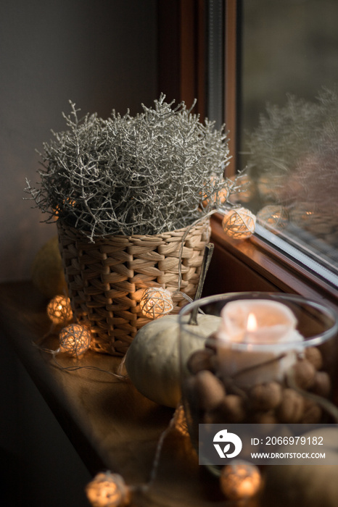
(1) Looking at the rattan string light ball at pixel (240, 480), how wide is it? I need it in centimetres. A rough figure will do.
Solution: 3 cm
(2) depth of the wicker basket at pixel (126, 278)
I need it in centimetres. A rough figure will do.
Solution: 85 cm
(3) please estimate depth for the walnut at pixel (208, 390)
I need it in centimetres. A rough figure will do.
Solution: 64 cm
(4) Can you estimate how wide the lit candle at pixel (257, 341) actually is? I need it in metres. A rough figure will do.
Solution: 0.07 m
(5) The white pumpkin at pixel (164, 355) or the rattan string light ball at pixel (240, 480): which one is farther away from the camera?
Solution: the white pumpkin
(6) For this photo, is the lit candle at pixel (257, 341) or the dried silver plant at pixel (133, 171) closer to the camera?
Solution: the lit candle
